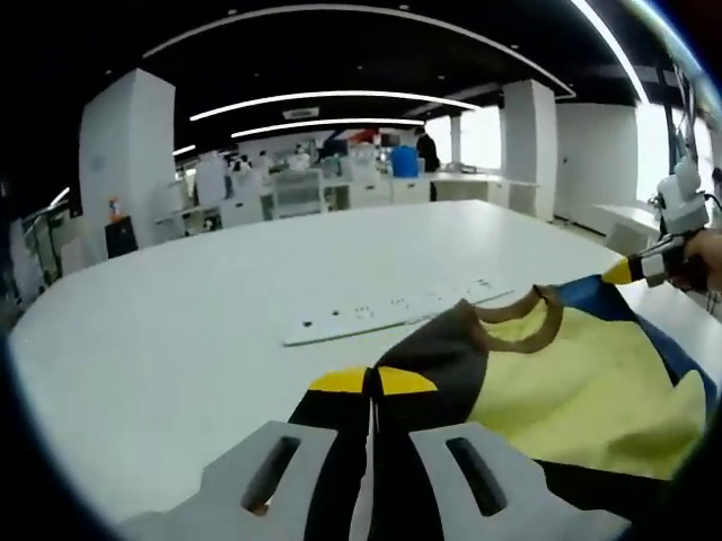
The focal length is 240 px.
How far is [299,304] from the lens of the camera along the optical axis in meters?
0.285

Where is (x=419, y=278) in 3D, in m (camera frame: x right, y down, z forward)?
(0.068, 0.019, 0.333)

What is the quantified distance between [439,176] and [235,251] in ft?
9.090

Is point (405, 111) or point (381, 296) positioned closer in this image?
point (381, 296)

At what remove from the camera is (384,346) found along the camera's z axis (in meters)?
0.215

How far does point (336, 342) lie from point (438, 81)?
5.431m

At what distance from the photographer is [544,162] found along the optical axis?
3.070 meters

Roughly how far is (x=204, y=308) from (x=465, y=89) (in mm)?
5906

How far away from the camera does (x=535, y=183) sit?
3.187 metres

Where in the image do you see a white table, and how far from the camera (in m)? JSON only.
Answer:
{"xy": [203, 304], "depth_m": 0.284}

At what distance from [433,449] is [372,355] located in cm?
15.8

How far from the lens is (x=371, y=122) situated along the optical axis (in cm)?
593.7

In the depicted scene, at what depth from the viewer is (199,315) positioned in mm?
260

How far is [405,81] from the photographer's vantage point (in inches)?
151.56

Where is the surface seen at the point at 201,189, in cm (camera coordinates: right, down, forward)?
(-151.0, -67.0, 166.6)

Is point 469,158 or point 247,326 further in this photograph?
point 469,158

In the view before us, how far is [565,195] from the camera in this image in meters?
3.423

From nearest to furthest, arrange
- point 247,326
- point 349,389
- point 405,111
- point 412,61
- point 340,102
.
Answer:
point 349,389, point 247,326, point 412,61, point 340,102, point 405,111
